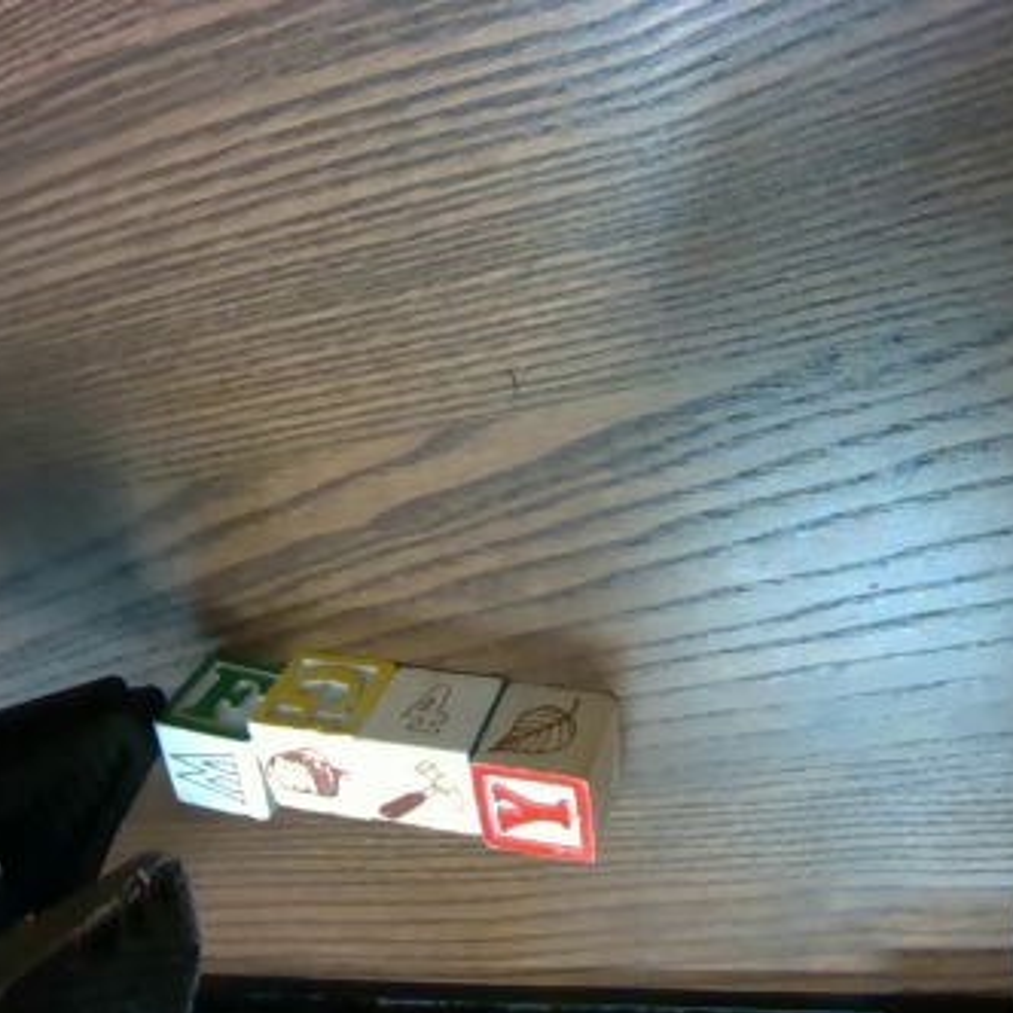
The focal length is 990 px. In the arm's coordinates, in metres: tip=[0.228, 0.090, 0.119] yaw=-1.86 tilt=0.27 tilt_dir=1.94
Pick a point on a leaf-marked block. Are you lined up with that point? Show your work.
Leaf-marked block: at (553, 742)
Where the gripper would land: (745, 371)
Error right in the image ≈ -0.037 m
Error up in the image ≈ -0.093 m
Image right, in the arm's axes = (cos(yaw), sin(yaw)) = (cos(-1.86), sin(-1.86)) = (-0.285, -0.958)
Image up, in the arm's axes = (-sin(yaw), cos(yaw)) = (0.958, -0.285)
Move = error right * image right + error up * image up = -0.037 * (-0.285, -0.958) + (-0.093) * (0.958, -0.285) = (-0.079, 0.062) m
Goal = tip + move = (0.228, 0.090) + (-0.079, 0.062) = (0.149, 0.152) m
Distance to move = sqrt((-0.079)^2 + 0.062^2) = 0.100 m
Lined up (within 0.02 m)? 0.100 >= 0.02, so no
